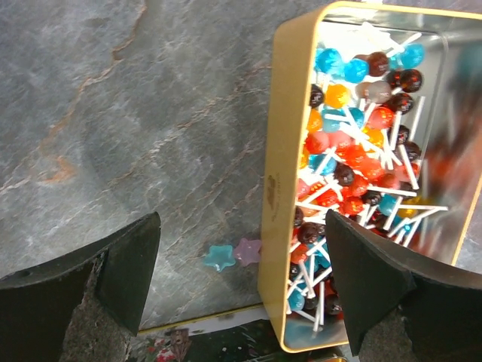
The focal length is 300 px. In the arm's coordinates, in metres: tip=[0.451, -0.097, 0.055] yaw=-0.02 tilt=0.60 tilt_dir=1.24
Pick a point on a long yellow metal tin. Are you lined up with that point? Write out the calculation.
Long yellow metal tin: at (273, 189)
Going straight down, the gripper lands at: (229, 191)
Offset right in the image: about 0.023 m
Offset up in the image: about 0.005 m
Image right, in the arm's axes = (cos(yaw), sin(yaw)) = (cos(-0.02), sin(-0.02)) = (1.000, -0.020)
Image up, in the arm's axes = (-sin(yaw), cos(yaw)) = (0.020, 1.000)
Move = offset right * image right + offset up * image up = 0.023 * (1.000, -0.020) + 0.005 * (0.020, 1.000) = (0.023, 0.005) m
New position = tip + move = (0.451, -0.097) + (0.023, 0.005) = (0.474, -0.092) m
Length of the move = sqrt(0.023^2 + 0.005^2) = 0.024 m
Lined up (within 0.02 m)? 0.024 >= 0.02, so no
